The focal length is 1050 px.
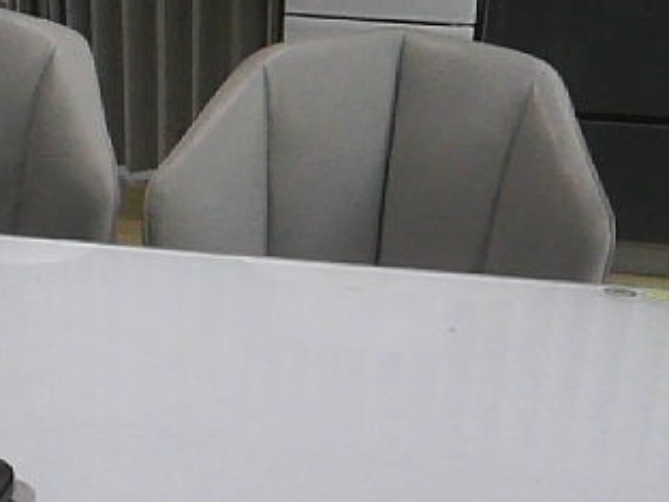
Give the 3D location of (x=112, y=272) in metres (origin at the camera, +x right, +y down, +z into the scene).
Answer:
(-0.177, 0.017, 0.831)

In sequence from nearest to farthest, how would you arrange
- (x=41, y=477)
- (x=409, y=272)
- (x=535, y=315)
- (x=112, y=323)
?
(x=41, y=477)
(x=112, y=323)
(x=535, y=315)
(x=409, y=272)

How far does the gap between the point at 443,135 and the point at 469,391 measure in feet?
1.753

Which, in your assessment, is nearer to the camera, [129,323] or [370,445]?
[370,445]

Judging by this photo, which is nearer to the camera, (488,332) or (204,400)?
(204,400)

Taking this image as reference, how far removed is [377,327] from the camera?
2.455 feet

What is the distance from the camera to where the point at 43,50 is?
1172mm

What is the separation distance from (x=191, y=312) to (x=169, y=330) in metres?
0.037

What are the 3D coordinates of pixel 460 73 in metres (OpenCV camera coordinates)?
(0.133, -0.187, 1.152)

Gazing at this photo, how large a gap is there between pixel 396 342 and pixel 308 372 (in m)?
0.083

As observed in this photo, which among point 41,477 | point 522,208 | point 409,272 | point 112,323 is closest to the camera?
point 41,477

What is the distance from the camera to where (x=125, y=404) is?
0.605 meters

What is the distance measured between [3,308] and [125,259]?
0.467ft

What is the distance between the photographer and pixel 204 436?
573 millimetres

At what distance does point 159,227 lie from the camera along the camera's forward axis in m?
1.088

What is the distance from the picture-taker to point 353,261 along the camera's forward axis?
3.852 feet

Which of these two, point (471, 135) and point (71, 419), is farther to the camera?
point (471, 135)

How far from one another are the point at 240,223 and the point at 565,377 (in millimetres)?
528

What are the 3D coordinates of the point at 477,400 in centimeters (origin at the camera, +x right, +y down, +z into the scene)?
(8.7, 9.1, 64.5)

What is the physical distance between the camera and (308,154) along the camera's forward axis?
1.160 m

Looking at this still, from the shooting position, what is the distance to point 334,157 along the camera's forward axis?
1.165 m

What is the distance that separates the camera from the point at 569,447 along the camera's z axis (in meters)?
0.593

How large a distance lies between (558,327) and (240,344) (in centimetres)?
23.4
